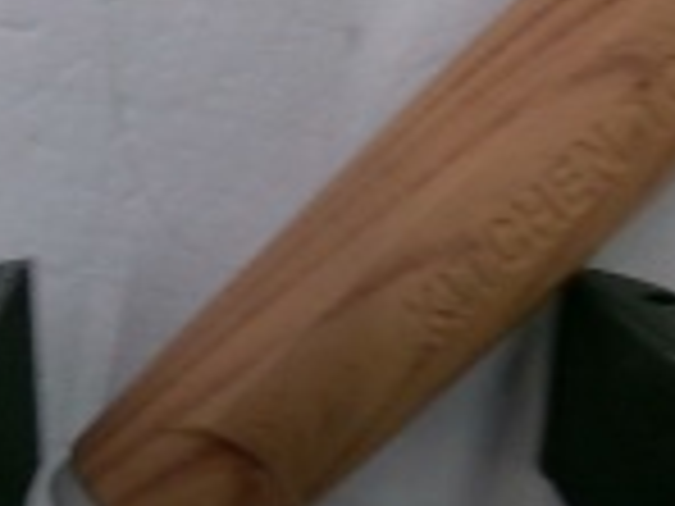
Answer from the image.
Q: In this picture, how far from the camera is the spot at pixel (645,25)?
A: 8.6 cm.
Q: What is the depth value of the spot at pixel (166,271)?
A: 10.2 cm.
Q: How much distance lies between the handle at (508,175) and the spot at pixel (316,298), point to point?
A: 1.9 cm.
